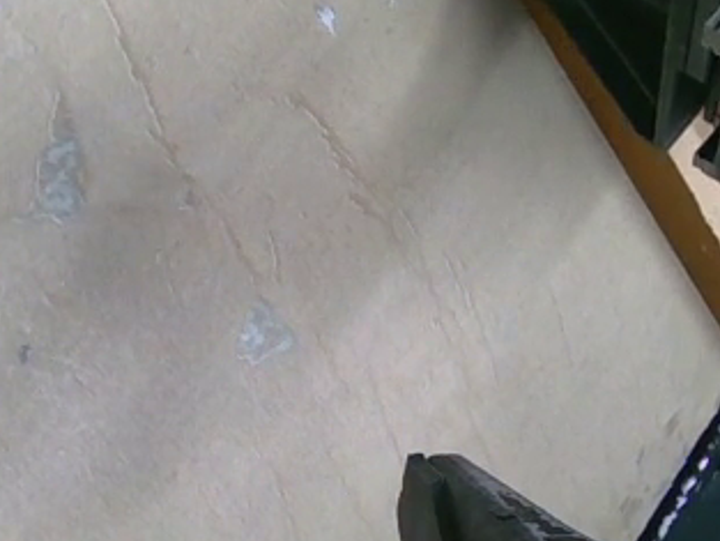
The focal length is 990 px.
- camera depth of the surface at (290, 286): 264 mm
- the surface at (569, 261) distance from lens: 334 mm
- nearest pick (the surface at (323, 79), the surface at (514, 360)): the surface at (323, 79)
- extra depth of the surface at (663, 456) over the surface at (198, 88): 137 mm
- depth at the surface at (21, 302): 216 mm
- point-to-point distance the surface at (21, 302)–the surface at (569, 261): 186 mm
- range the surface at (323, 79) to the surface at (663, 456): 204 mm
